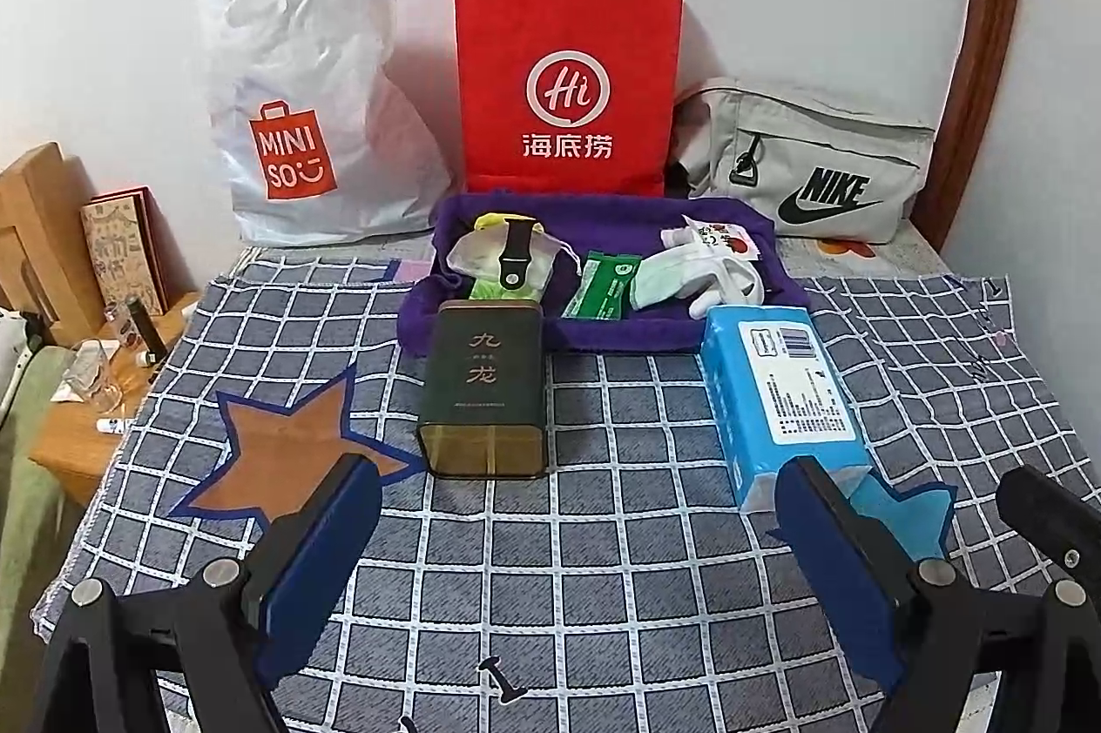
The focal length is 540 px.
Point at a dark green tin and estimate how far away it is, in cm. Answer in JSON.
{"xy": [486, 386], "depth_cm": 33.4}
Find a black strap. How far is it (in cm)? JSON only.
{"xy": [517, 254], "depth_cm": 46.1}
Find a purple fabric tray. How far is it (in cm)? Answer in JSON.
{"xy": [639, 331], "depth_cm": 42.9}
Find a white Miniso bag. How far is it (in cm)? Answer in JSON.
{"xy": [308, 103], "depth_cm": 41.4}
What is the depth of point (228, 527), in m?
0.293
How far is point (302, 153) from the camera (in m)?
0.444
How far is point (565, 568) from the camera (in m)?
0.304
